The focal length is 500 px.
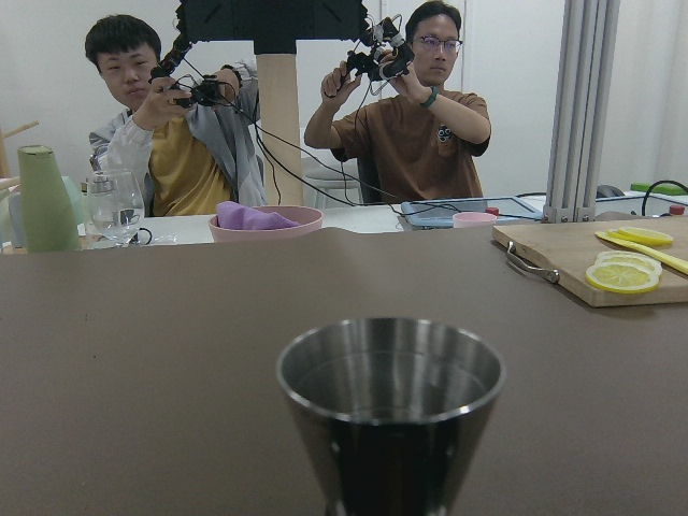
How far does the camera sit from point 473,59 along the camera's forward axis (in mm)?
2541

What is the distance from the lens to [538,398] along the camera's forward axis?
0.317 meters

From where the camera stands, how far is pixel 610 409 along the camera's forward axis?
30.4 cm

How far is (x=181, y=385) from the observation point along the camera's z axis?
34.2 cm

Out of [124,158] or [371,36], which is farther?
[124,158]

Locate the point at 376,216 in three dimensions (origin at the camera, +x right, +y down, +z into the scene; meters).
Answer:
(0.082, -0.113, 1.278)

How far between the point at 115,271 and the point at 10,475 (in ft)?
1.144

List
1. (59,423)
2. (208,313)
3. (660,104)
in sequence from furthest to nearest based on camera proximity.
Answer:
(660,104), (208,313), (59,423)

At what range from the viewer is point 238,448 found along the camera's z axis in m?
0.278

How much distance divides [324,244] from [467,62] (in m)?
2.217

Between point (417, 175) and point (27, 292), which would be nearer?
point (27, 292)

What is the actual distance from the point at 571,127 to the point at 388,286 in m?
0.373

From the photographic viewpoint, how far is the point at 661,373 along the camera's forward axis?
0.341 metres

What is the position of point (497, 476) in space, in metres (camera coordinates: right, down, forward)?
(0.077, 0.109, 0.253)

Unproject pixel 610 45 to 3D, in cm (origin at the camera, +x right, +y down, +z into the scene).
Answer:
(34.7, -28.1, 65.0)

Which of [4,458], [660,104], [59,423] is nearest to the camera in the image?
[4,458]

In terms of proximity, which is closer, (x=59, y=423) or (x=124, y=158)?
(x=59, y=423)

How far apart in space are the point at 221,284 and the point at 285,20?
2.809 feet

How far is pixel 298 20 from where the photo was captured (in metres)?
1.162

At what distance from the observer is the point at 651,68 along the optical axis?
8.084ft

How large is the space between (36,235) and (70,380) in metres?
0.445

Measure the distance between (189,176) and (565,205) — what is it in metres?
1.218

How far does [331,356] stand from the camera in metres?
0.201
